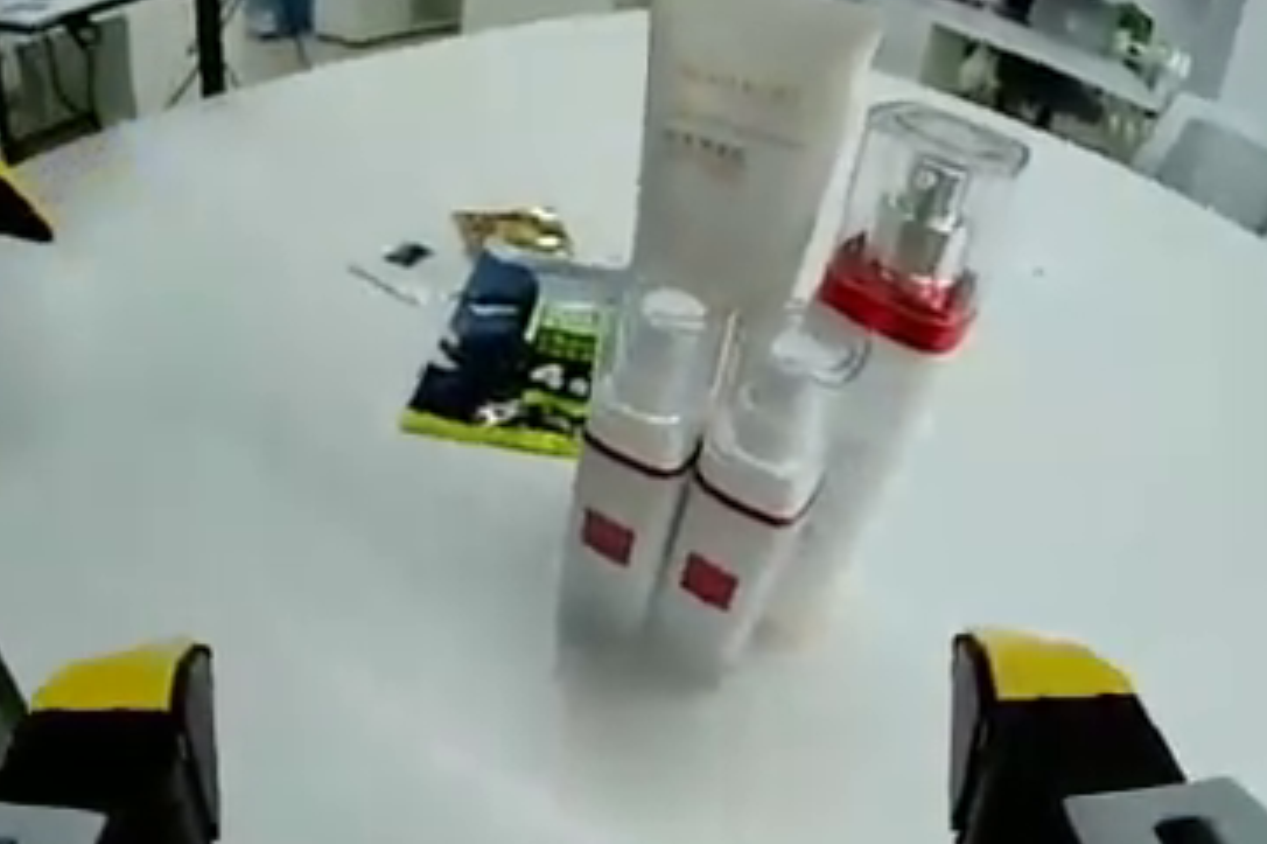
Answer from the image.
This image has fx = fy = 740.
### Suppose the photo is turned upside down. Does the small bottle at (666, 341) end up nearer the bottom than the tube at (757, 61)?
No.

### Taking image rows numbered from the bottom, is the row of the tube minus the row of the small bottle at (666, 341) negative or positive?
Positive.

